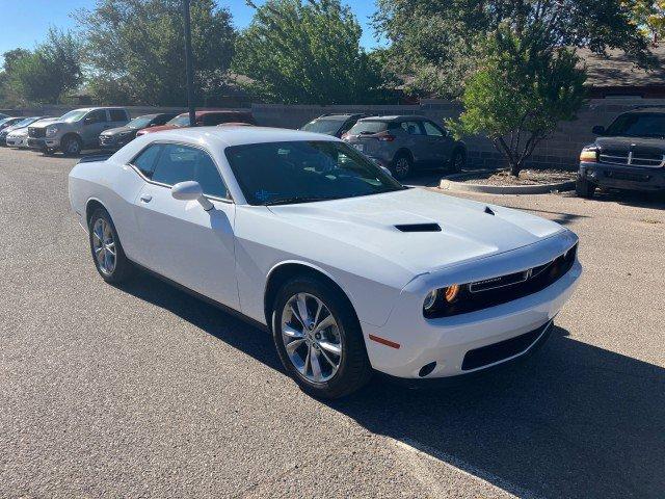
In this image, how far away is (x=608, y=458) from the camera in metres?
3.19

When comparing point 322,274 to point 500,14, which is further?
point 500,14

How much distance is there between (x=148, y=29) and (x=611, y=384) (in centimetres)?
3297

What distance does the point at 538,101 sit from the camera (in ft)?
42.0

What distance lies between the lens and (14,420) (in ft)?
11.8

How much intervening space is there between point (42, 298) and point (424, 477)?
166 inches

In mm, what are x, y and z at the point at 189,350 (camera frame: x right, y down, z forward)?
(-1045, 741, 4555)

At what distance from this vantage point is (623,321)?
201 inches

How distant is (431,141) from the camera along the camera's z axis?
15680mm

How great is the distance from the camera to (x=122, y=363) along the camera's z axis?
4.37 m

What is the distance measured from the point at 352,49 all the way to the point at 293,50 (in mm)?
2377

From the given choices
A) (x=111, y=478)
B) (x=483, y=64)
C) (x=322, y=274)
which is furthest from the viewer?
(x=483, y=64)

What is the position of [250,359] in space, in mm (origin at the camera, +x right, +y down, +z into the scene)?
(-578, 777, 4414)

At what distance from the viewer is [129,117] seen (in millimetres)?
25406

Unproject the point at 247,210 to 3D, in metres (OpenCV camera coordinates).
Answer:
(-0.57, -0.26, 4.18)

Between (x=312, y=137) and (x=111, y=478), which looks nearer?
(x=111, y=478)

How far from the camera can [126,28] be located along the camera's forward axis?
3338cm

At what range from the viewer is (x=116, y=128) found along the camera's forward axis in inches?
924

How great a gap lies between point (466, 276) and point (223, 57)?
106ft

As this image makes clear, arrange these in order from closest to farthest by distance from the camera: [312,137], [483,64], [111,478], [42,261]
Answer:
[111,478], [312,137], [42,261], [483,64]

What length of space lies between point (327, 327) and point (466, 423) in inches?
37.8

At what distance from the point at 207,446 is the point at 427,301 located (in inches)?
55.2

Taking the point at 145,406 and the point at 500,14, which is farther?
the point at 500,14
